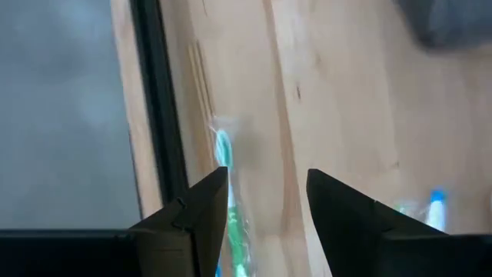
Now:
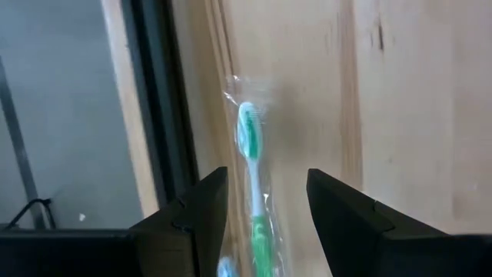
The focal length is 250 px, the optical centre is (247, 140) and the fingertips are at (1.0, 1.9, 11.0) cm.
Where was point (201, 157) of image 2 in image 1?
[190, 167]
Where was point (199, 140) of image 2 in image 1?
[188, 155]
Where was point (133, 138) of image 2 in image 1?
[139, 157]
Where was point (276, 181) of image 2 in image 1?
[242, 181]
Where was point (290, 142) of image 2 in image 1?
[250, 155]
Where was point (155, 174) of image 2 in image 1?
[159, 176]
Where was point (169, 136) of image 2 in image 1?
[169, 152]
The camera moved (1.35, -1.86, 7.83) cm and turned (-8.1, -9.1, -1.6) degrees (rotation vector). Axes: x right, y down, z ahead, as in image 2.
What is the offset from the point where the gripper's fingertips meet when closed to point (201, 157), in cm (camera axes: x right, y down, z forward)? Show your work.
Match in image 1: (190, 167)
Lens distortion: small
With the camera's turn undone = (190, 167) rotated by (8.1, 9.1, 1.6) degrees = (231, 130)
Parallax in x = 231 - 201 = 30 px
Pixels from centre = 231 - 247 = -16 px
Depth = (focal length * move right - pixels from centre * move ahead) / parallax = (250 * 1.35 - (-16) * 7.83) / 30 = (337.5 - (-125.28)) / 30 = 462.78 / 30 = 15.4 cm
Right of the camera = (x - centre x) * depth / focal length = (201 - 247) * 15.4 / 250 = -2.8 cm
Down from the camera = (y - centre y) * depth / focal length = (157 - 140) * 15.4 / 250 = 1.0 cm
From the fingertips = (right, down, depth) - fingertips = (-2.8, 1.0, 15.4) - (1.0, 1.9, 11.0) = (-3.8, -0.9, 4.4) cm
Between the fingers? no
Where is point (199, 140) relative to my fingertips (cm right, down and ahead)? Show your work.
Match in image 1: (188, 155)
Lens distortion: small
With the camera's turn undone = (188, 155) rotated by (8.1, 9.1, 1.6) degrees = (229, 119)
Parallax in x = 229 - 199 = 30 px
Pixels from centre = 229 - 247 = -18 px
Depth = (focal length * move right - pixels from centre * move ahead) / parallax = (250 * 1.35 - (-18) * 7.83) / 30 = (337.5 - (-140.94)) / 30 = 478.44 / 30 = 15.9 cm
Right of the camera = (x - centre x) * depth / focal length = (199 - 247) * 15.9 / 250 = -3.1 cm
Down from the camera = (y - centre y) * depth / focal length = (140 - 140) * 15.9 / 250 = 0.0 cm
From the fingertips = (right, down, depth) - fingertips = (-3.1, 0.0, 15.9) - (1.0, 1.9, 11.0) = (-4.1, -1.9, 4.9) cm
Between the fingers? no
